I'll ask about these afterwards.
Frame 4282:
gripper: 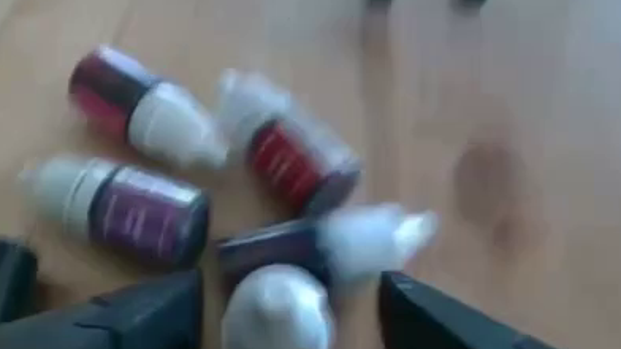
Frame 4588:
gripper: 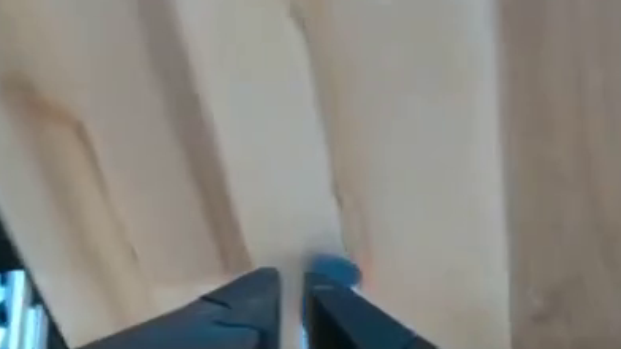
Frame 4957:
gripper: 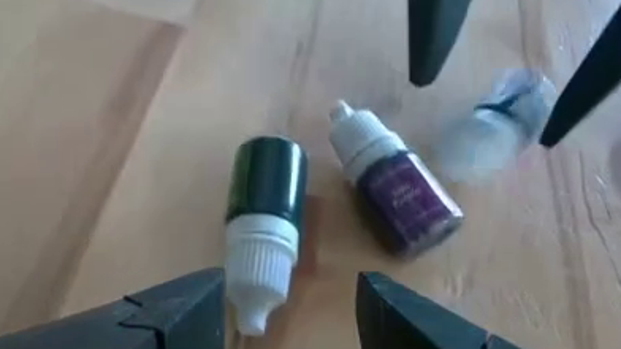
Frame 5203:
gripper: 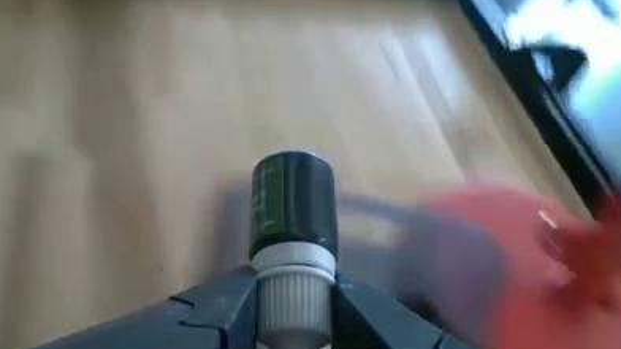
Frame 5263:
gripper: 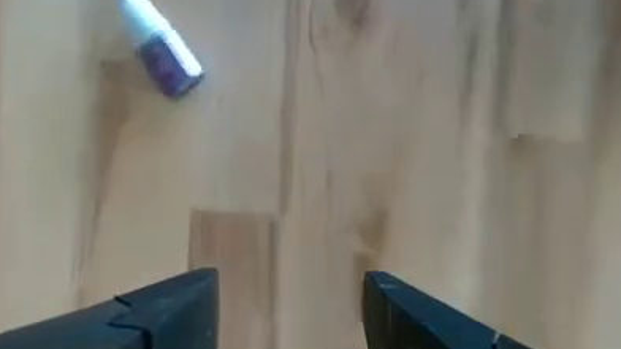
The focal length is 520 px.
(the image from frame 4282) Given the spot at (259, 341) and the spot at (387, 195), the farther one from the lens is the spot at (387, 195).
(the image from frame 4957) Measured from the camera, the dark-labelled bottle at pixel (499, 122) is 15.8 centimetres away.
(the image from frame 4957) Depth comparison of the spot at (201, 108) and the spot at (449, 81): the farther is the spot at (449, 81).
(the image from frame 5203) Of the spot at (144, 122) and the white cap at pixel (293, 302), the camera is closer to the white cap at pixel (293, 302).
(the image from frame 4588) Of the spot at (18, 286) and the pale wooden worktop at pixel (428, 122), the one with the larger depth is the spot at (18, 286).
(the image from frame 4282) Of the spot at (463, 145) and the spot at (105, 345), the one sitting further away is the spot at (463, 145).
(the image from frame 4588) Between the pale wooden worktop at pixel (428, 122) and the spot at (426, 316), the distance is 7.4 centimetres.
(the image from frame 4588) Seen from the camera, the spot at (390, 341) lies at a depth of 7.3 centimetres.
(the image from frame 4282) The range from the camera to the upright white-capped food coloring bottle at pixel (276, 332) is 7.7 centimetres.
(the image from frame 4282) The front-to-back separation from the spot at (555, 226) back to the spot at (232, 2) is 4.4 centimetres.
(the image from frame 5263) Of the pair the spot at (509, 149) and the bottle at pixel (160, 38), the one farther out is the spot at (509, 149).
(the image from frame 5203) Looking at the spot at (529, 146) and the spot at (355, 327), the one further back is the spot at (529, 146).
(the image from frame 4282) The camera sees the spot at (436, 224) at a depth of 13.6 centimetres.
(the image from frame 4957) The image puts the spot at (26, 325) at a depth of 10.9 centimetres.
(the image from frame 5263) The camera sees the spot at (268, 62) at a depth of 23.8 centimetres.
